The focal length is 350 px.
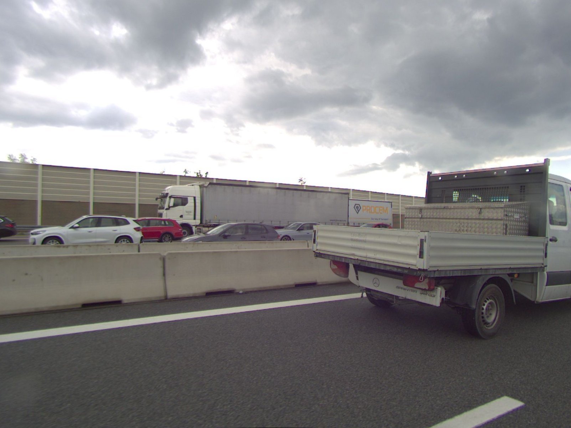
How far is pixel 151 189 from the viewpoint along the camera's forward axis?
35.2 m

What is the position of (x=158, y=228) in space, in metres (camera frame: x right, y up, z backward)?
(-7.19, -0.79, -19.76)

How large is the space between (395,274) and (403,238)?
37cm

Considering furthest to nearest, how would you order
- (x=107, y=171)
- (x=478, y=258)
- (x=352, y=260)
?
(x=107, y=171), (x=478, y=258), (x=352, y=260)

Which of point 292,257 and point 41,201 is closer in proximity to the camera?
point 292,257

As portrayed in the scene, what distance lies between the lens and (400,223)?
4.16 metres

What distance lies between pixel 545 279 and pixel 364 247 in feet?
12.9

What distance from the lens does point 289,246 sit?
2931mm

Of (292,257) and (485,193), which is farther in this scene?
(485,193)

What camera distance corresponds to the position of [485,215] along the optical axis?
4.70m

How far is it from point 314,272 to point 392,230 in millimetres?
1601

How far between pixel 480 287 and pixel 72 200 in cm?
3467

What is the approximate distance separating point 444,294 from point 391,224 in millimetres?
1242

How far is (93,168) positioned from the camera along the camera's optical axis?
32.5 m

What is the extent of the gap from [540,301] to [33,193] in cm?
3577

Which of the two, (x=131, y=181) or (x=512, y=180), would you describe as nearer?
(x=512, y=180)

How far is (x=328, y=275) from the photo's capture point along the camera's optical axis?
318 cm

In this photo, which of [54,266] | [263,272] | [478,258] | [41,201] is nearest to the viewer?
[263,272]

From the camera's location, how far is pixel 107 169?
33.2 metres

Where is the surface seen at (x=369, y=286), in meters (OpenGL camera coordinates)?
(0.83, -0.69, -3.48)

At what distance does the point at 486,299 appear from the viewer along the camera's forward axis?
15.4 ft

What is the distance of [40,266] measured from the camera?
17.6 feet

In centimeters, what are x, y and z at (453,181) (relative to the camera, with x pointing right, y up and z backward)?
(211, 39, -448)
